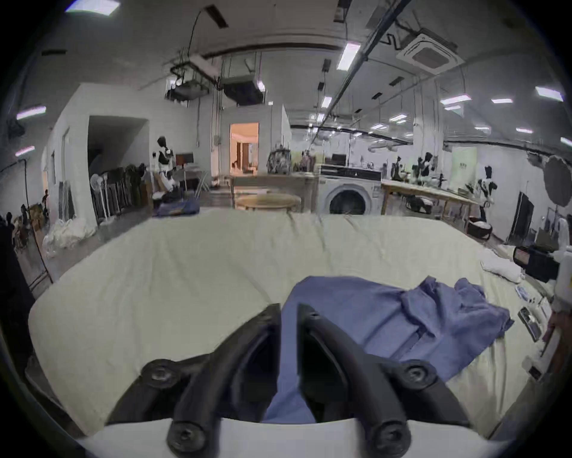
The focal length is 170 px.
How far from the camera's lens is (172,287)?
0.346 metres

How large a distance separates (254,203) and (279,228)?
3.407ft

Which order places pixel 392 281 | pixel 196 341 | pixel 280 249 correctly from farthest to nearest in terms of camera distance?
pixel 280 249, pixel 392 281, pixel 196 341

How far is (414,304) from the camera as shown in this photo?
291 mm

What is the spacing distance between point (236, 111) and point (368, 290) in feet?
23.008

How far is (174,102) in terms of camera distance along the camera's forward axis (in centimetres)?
394.6

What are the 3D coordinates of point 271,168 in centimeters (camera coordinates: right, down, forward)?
(-14.3, -60.8, 163.9)

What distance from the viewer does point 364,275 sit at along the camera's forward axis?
438 millimetres

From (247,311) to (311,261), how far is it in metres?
0.249

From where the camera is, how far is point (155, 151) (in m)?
2.545

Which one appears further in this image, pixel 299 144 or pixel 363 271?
pixel 299 144

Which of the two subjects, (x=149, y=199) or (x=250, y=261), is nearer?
(x=250, y=261)

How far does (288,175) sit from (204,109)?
219.92 inches

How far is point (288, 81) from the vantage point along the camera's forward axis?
6132 millimetres

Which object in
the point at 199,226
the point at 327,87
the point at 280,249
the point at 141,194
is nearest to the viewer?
the point at 280,249

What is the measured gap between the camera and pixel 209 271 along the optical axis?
0.426 meters

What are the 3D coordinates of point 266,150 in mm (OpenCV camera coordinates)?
(-704, -2869, 5783)

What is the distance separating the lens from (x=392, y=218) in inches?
35.99

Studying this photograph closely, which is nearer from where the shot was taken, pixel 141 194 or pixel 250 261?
pixel 250 261

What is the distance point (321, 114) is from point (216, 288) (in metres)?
8.520

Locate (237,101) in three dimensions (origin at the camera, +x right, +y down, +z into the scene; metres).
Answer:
(-1.662, -4.411, 4.690)

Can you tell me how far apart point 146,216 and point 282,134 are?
529.4 centimetres

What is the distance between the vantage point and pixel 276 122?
5.424m
